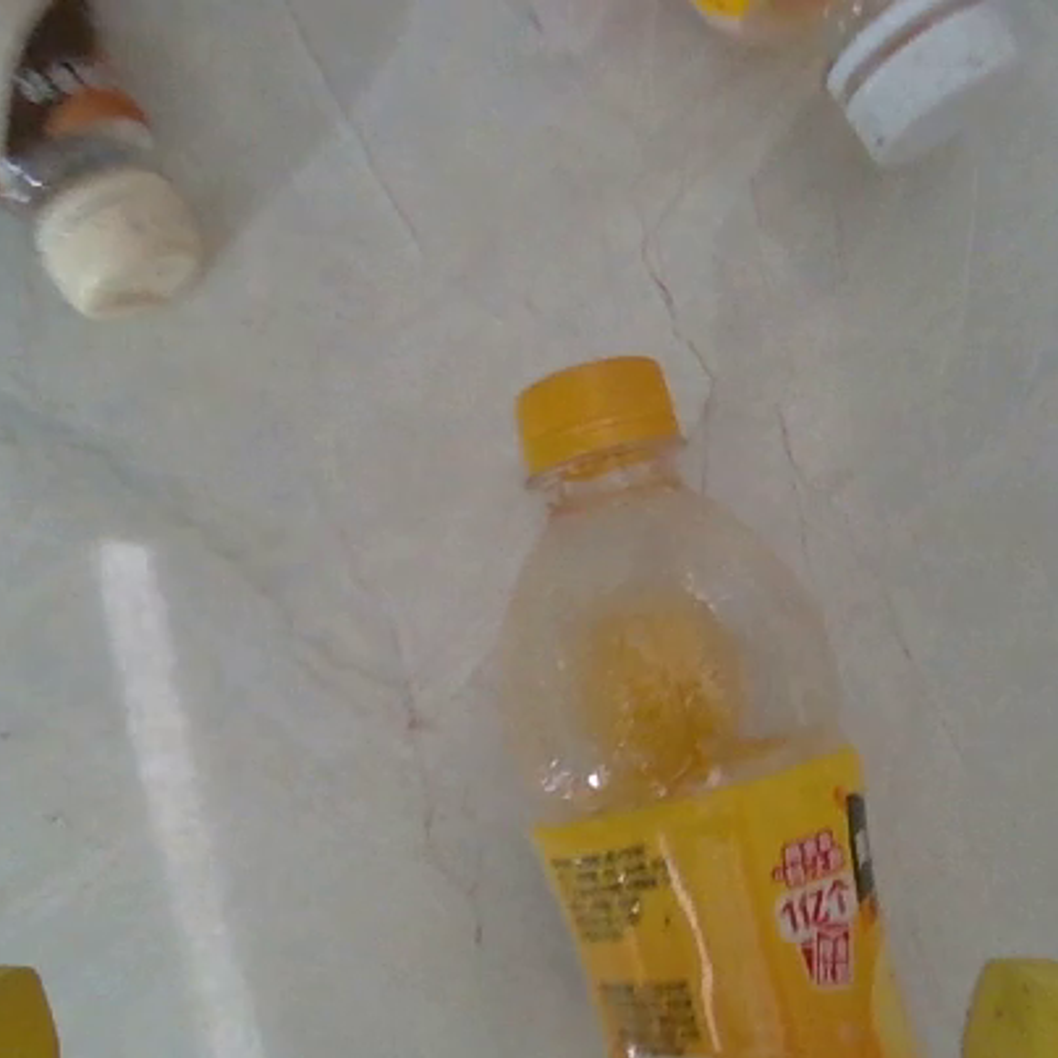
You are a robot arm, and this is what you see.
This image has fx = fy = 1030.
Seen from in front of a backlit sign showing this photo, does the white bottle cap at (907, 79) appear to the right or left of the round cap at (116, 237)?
right
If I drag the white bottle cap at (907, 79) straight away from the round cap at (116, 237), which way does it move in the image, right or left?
right
